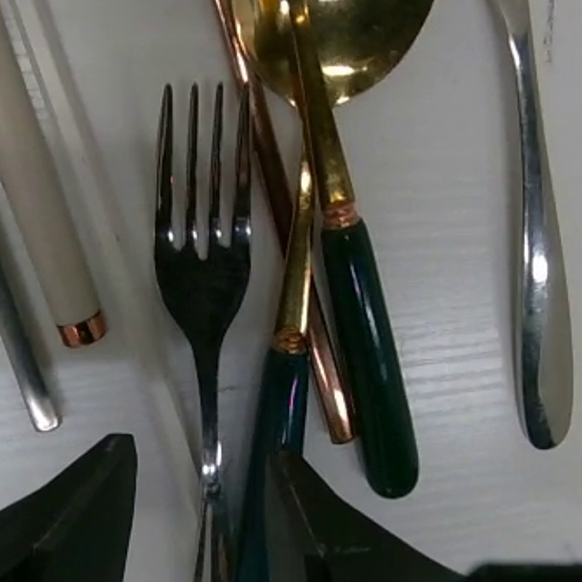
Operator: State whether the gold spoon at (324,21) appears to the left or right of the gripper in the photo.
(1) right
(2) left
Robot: (1) right
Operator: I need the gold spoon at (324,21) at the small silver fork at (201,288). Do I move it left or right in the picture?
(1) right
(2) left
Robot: (2) left
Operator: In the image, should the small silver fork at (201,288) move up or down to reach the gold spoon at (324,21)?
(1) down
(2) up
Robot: (2) up
